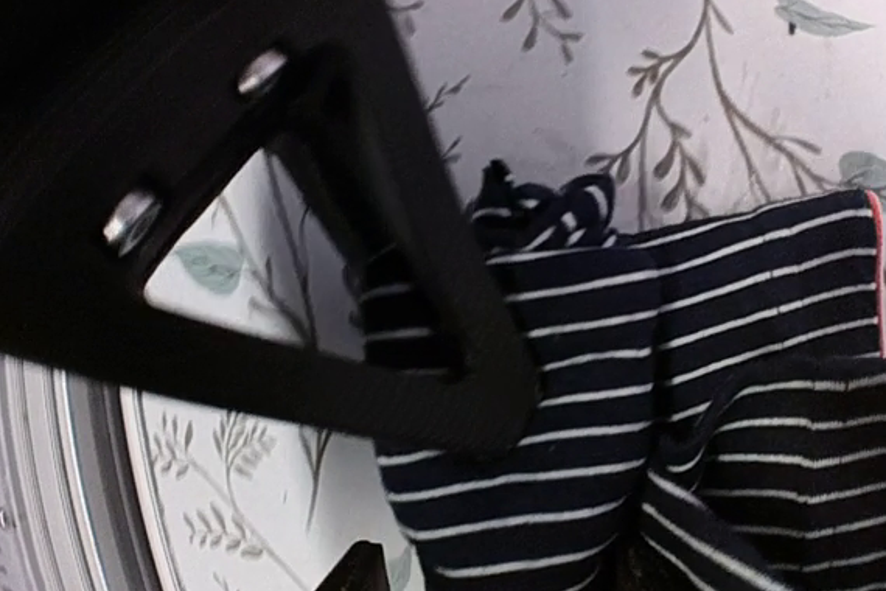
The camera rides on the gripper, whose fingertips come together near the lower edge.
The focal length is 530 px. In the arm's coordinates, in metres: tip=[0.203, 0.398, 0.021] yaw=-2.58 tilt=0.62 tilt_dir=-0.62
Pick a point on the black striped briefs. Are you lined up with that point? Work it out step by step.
Black striped briefs: at (610, 389)
Where the gripper would land if lowered straight down: (494, 562)
Offset right in the image ≈ 0.022 m
Offset up in the image ≈ 0.036 m
Image right, in the arm's axes = (cos(yaw), sin(yaw)) = (cos(-2.58), sin(-2.58)) = (-0.846, -0.533)
Image up, in the arm's axes = (-sin(yaw), cos(yaw)) = (0.533, -0.846)
Move = offset right · image right + offset up · image up = 0.022 · (-0.846, -0.533) + 0.036 · (0.533, -0.846) = (0.001, -0.042) m
Goal = tip + move = (0.203, 0.398) + (0.001, -0.042) = (0.204, 0.356) m
Length of the move = √(0.001² + (-0.042)²) = 0.042 m
Lined up (within 0.02 m)? 0.042 ≥ 0.02, so no
